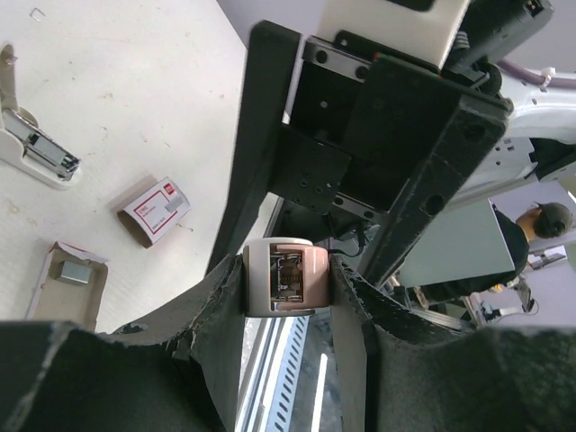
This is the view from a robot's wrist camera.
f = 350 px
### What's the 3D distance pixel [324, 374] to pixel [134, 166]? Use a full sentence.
The distance of pixel [324, 374] from pixel [134, 166] is about 362 mm.

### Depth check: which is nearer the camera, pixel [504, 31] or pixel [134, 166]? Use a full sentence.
When pixel [504, 31] and pixel [134, 166] are compared by distance to the camera, the closer is pixel [504, 31].

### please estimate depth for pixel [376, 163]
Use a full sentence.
The distance from the camera to pixel [376, 163] is 175 mm.

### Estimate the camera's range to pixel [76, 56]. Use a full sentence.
From where the picture was taken, pixel [76, 56] is about 314 mm away.

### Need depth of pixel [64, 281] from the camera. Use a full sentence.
Relative to the camera, pixel [64, 281] sits at a depth of 234 mm.

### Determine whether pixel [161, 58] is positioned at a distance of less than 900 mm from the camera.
Yes.

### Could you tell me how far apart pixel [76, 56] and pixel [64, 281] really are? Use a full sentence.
The actual distance between pixel [76, 56] and pixel [64, 281] is close to 209 mm.

